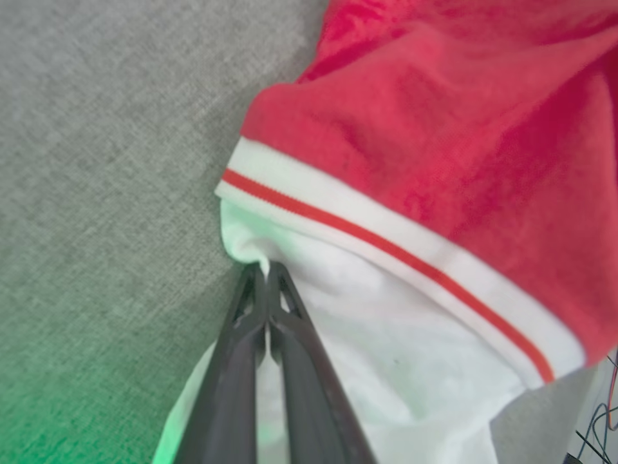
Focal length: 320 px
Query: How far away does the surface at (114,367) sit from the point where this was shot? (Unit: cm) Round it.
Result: Depth: 8 centimeters.
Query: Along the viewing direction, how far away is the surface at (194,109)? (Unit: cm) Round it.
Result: Around 9 centimeters.
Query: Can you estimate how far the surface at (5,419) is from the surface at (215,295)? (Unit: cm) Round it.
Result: Close to 6 centimeters.
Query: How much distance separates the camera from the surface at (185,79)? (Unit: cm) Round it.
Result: Around 9 centimeters.
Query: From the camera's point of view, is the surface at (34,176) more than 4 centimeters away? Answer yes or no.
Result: yes
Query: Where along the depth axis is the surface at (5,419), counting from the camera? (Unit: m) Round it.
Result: The depth is 0.07 meters.
